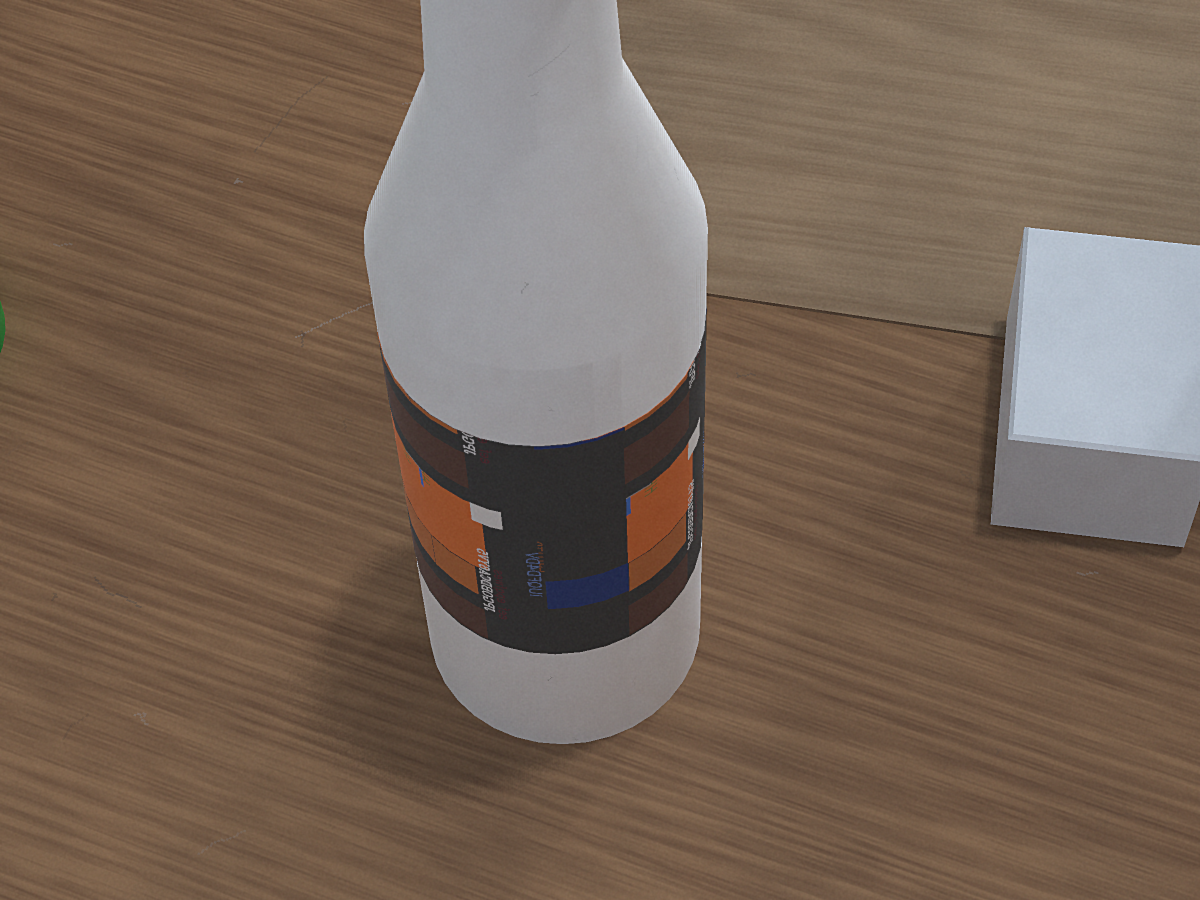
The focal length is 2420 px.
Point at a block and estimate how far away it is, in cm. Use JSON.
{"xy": [1101, 389], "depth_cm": 52.1}
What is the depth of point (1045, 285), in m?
0.537
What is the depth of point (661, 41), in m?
0.630
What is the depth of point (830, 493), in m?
0.553
